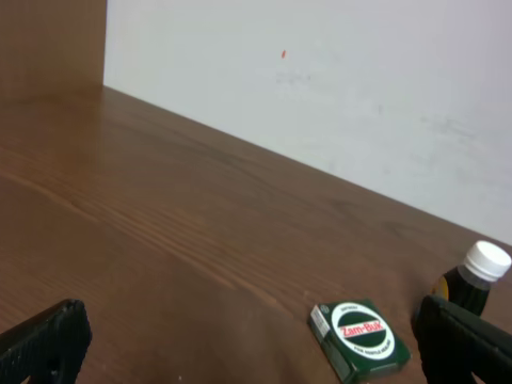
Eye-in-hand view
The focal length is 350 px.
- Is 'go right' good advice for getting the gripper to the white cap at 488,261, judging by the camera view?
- yes
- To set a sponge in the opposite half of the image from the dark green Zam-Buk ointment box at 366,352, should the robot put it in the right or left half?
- left
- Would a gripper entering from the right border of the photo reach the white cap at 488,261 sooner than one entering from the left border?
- yes
